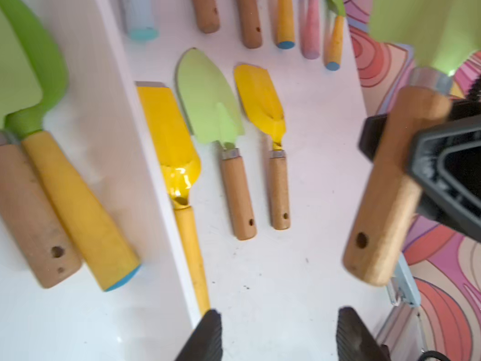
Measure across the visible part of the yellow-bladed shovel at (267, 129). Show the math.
Physical size ≈ 17.6 cm
Edge pixels: (251, 65), (290, 217)
Size in the image = √((290 - 251)² + (217 - 65)²) = 157 px
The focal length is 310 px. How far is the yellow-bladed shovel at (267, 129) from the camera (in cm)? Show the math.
Distance = focal length · physical size / size in the image = 310 · 17.6 / 157 = 34.8 cm
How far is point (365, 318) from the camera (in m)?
0.50
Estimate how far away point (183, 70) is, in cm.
29.9
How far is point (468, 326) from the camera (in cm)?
62.2
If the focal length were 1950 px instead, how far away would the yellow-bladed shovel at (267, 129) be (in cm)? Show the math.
Distance = focal length · physical size / size in the image = 1950 · 17.6 / 157 = 218.6 cm
